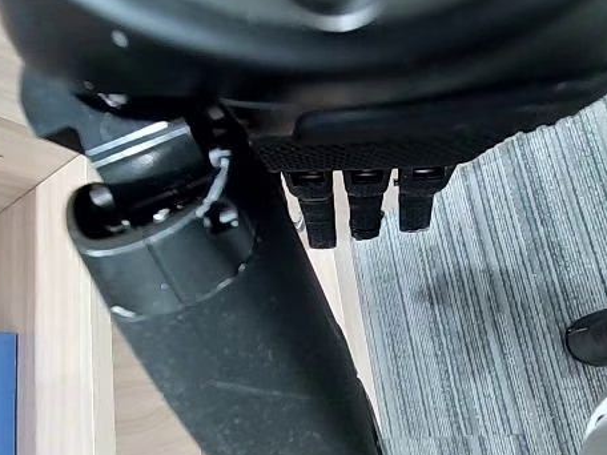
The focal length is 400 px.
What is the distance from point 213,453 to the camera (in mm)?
80

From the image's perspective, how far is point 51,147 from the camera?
31.9 centimetres

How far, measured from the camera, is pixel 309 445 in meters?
0.08

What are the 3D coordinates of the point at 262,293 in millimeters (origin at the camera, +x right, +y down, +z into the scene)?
(-7, 12, 70)

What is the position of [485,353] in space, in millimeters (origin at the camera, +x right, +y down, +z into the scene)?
(266, 184, 562)

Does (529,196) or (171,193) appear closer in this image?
(171,193)

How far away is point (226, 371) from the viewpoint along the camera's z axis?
0.07m

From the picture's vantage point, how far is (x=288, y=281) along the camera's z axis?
0.245 ft

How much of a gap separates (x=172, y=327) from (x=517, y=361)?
1.964 feet

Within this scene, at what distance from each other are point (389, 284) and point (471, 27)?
0.63m

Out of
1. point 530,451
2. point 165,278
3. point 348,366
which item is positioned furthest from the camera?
point 530,451

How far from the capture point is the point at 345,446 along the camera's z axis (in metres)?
0.09

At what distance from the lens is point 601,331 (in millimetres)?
471

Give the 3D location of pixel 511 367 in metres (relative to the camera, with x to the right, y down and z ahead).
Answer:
(0.296, 0.199, 0.542)

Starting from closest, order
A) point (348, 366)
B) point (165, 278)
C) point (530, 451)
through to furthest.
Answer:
1. point (165, 278)
2. point (348, 366)
3. point (530, 451)

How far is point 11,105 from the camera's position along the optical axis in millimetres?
274

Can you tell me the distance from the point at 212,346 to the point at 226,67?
43 millimetres

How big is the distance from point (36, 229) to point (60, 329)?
96mm

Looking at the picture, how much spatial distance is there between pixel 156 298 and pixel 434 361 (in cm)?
61.0

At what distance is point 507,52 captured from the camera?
5.3 cm

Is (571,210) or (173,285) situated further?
(571,210)

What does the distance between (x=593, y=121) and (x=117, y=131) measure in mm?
668

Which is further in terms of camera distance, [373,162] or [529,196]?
[529,196]
